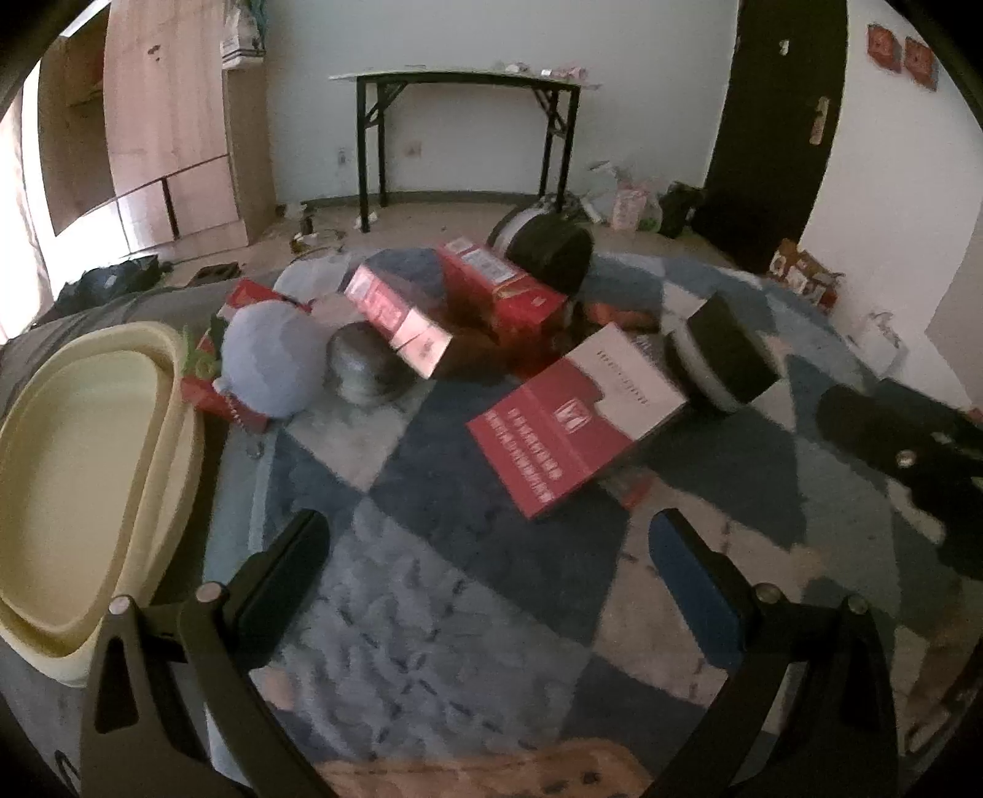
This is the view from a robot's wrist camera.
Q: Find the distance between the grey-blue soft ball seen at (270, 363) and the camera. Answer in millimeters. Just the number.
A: 166
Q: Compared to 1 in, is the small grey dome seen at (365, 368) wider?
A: Yes.
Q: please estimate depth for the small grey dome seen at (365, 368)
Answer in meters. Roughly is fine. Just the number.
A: 0.19
